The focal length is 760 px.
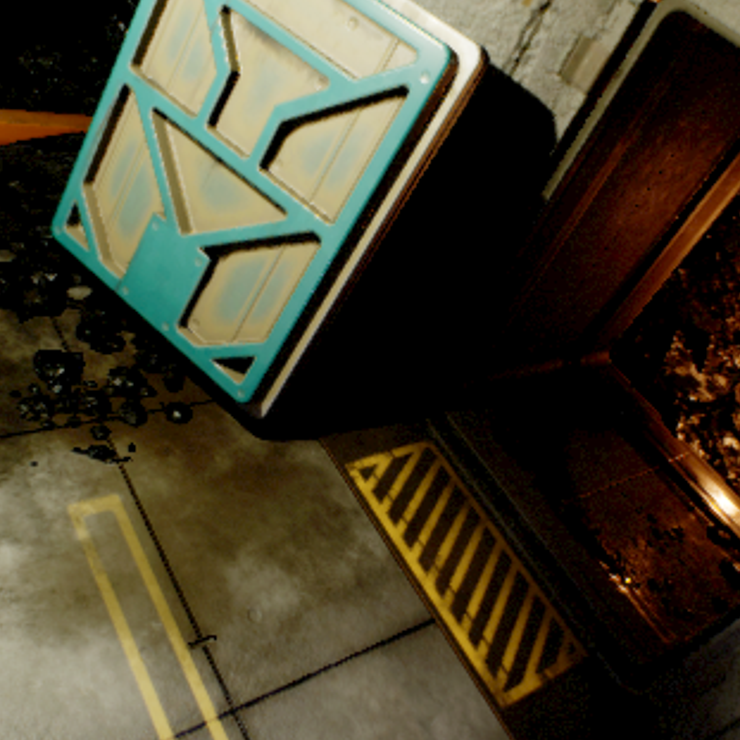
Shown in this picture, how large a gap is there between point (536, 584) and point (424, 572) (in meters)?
0.62

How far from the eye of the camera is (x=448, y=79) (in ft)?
10.1

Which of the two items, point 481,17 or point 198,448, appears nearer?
point 481,17

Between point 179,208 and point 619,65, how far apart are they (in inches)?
83.2

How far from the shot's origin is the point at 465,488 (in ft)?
13.6

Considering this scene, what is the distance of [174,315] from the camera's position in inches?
149

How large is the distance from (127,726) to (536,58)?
3.16 meters

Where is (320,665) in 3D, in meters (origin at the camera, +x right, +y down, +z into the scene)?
(-0.21, 1.23, 3.15)

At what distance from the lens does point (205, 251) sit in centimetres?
368

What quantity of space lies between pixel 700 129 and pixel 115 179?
3083 mm

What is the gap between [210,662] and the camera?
298 centimetres

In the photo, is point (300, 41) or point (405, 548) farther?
point (405, 548)

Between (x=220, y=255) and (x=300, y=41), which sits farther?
(x=220, y=255)

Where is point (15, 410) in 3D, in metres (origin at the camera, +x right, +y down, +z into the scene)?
(-1.63, 0.19, 3.46)

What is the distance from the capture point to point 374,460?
4.08 metres

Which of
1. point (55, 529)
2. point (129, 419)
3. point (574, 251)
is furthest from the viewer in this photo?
point (574, 251)

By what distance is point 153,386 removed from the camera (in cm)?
389

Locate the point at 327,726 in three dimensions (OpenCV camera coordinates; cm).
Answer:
(-17, 141, 297)

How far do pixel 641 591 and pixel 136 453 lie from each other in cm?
272

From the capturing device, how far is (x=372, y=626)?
338cm

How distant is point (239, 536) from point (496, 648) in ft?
4.25

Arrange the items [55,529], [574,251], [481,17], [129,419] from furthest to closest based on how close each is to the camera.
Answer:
[574,251] > [129,419] > [481,17] > [55,529]

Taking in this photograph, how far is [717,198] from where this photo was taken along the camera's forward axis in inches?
185
